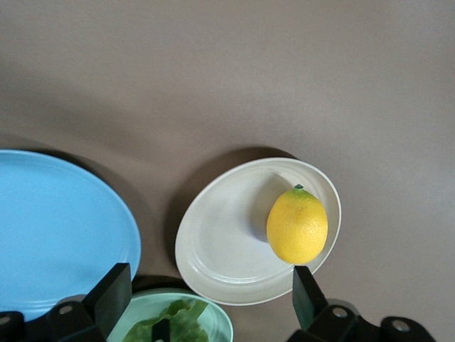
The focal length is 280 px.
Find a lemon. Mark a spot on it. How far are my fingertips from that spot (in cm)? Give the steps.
Where the fingertips would meet: pixel (212, 278), depth ≈ 16.4 cm
Lemon: pixel (297, 224), depth ≈ 26.9 cm
Ahead = object depth − fingertip depth = 26.9 − 16.4 = 10.5 cm
Right of the fingertips ≈ 7.6 cm
Down from the fingertips ≈ -1.3 cm
Straight-line distance = √(ahead² + right² + down²) = √(10.5² + 7.6² + (-1.3)²) = 13.0 cm
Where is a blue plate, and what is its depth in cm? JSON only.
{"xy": [68, 228], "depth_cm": 26.5}
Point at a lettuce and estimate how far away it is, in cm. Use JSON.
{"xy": [182, 313], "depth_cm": 33.2}
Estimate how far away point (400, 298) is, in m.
0.47
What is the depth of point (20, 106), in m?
0.22
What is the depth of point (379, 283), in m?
0.44
